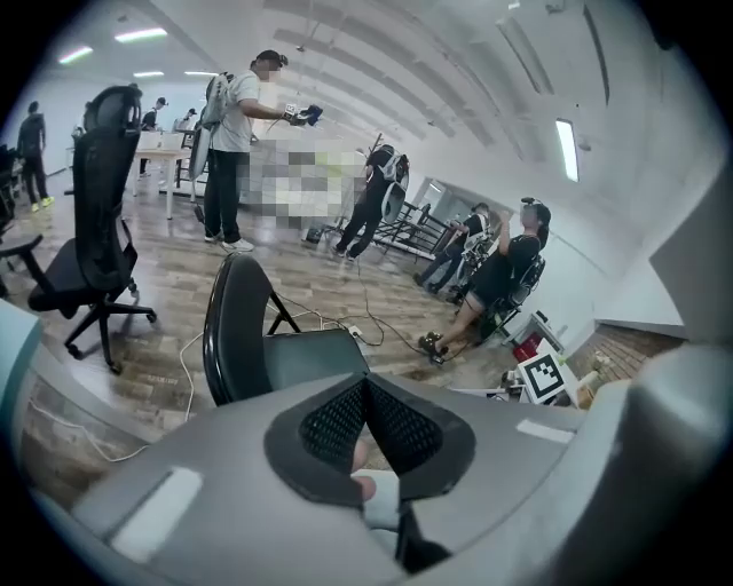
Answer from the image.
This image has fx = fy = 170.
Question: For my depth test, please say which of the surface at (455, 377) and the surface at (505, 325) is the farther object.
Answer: surface at (505, 325)

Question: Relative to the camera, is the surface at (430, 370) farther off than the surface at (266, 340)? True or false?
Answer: True

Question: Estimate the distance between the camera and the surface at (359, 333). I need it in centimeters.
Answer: 132

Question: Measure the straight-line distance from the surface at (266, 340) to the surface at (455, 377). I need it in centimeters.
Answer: 158

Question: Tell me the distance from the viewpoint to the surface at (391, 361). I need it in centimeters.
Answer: 126

